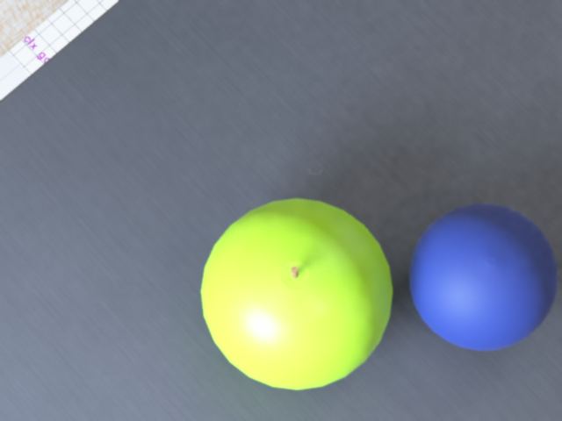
Prompt: Please report the distance between the lens and the ball at 483,276. Give it in cm.
Response: 48.3 centimetres.

Prompt: how far apart the ball at 483,276 and point 106,231
Give it in cm.
Response: 16.1 centimetres.

Prompt: Quick check: how far is point 313,288 from point 277,367? Give it in cm.
Response: 3.3 centimetres.

Prompt: What's the depth to point 252,197? Give it in cm.
Response: 55.1 centimetres.

